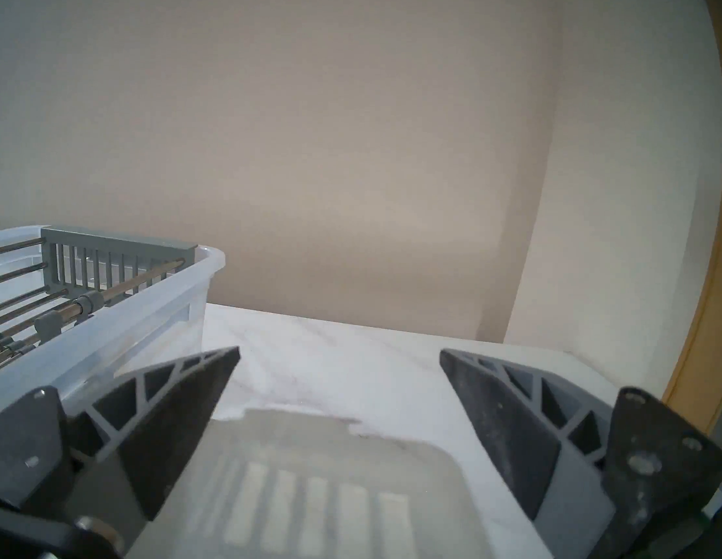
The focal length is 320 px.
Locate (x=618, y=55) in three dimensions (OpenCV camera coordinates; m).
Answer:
(0.695, -0.587, 0.671)

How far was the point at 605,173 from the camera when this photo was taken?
761 millimetres

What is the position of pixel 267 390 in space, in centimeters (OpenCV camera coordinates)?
(-14.8, 17.9, 49.8)

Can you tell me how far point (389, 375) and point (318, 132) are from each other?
71.0 cm

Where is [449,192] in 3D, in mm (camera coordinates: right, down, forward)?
(281, -274, 992)

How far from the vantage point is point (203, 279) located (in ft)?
1.008

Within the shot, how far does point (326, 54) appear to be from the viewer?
2.755 feet

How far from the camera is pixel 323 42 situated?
2.718 feet

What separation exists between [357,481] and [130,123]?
1.106 meters

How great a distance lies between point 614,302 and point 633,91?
531 mm

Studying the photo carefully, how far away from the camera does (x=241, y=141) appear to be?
2.915 feet

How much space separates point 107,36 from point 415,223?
3.773 feet

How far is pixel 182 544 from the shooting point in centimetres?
24.1

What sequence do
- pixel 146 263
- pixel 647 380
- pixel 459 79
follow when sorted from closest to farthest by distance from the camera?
pixel 146 263 < pixel 647 380 < pixel 459 79

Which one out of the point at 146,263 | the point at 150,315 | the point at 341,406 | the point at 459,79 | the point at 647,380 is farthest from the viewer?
the point at 459,79

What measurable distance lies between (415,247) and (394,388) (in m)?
0.566

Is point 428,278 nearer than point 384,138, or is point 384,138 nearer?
point 384,138

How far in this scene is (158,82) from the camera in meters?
0.808

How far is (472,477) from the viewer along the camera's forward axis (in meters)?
0.391

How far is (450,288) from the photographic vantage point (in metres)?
1.085

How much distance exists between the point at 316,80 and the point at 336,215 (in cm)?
40.2

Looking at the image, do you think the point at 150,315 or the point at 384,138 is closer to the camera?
the point at 150,315

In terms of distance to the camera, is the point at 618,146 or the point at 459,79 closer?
the point at 618,146
